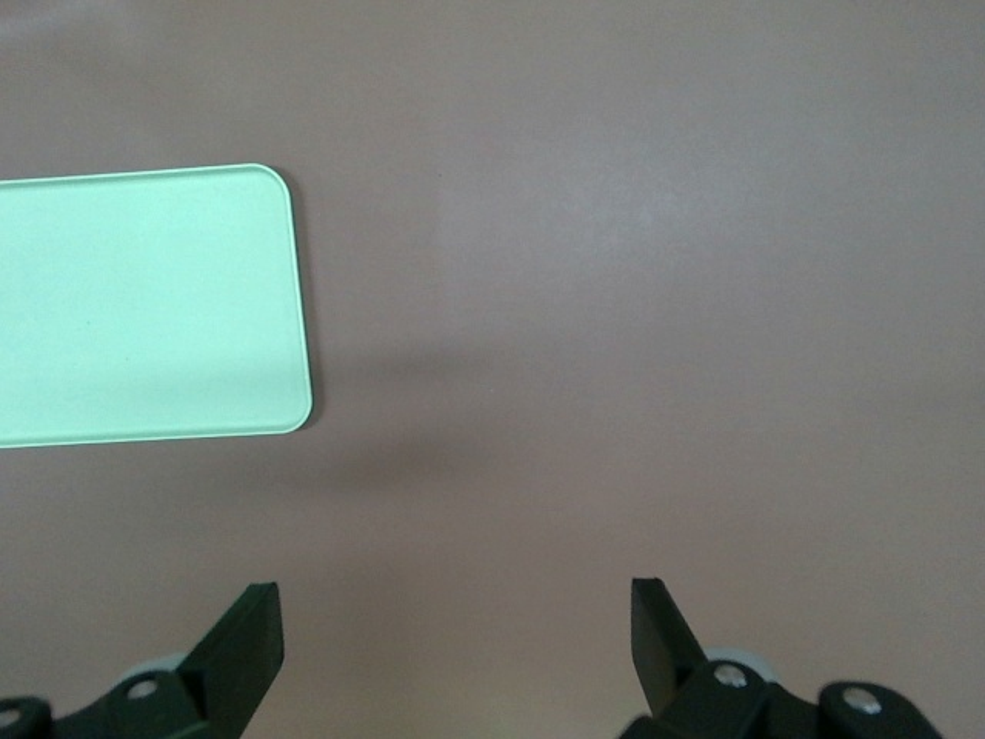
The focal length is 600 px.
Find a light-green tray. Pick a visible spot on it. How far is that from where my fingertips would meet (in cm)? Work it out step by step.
Where the fingertips would meet: at (457, 588), depth ≈ 16.4 cm
Light-green tray: at (151, 322), depth ≈ 59.8 cm
Forward = object depth − fingertip depth = 59.8 − 16.4 = 43.4 cm
Right of the fingertips ≈ -33.8 cm
Down from the fingertips ≈ -11.0 cm
Distance = √(forward² + right² + down²) = √(43.4² + (-33.8)² + (-11.0)²) = 56.1 cm
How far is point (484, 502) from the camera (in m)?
0.62
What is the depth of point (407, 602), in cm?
64.3
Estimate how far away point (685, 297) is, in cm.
58.2
